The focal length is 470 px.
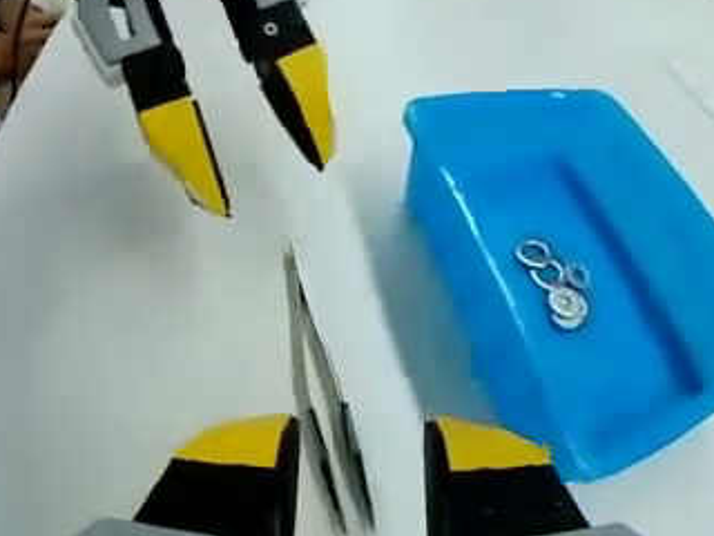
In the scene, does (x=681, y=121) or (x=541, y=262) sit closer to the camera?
(x=541, y=262)

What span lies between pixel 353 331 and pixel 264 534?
0.128m

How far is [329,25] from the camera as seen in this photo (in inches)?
13.44

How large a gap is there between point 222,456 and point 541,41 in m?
0.402

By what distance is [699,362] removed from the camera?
0.176 metres

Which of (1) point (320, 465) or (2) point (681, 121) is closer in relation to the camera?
(1) point (320, 465)

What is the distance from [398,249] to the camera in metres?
0.218

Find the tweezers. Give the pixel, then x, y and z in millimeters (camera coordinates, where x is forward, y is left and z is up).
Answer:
(322, 389), at (178, 13, -47)

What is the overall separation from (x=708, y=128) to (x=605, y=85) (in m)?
0.104

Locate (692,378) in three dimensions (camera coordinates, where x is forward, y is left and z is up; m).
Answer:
(0.175, -0.155, -0.057)

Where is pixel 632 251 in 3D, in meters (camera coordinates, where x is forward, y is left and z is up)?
(0.215, -0.143, 0.005)

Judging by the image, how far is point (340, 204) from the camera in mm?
232

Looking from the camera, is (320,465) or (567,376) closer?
(320,465)

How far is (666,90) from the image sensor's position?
1.088 ft

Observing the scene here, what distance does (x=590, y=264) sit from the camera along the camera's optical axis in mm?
216

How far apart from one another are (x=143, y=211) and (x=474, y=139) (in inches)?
6.69

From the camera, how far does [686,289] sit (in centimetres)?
18.4

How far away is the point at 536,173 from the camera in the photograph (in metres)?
0.248
